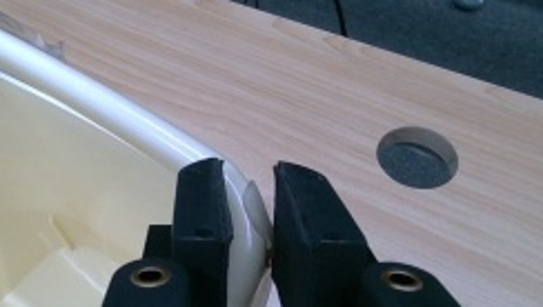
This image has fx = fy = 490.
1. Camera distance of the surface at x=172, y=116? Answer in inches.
13.7 inches
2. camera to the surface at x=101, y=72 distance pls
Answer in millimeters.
374 millimeters
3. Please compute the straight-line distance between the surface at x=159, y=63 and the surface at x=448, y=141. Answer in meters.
0.219 meters
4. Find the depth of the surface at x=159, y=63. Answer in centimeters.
38.1 centimeters
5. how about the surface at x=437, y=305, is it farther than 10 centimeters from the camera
No
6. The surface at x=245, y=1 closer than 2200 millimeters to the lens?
Yes
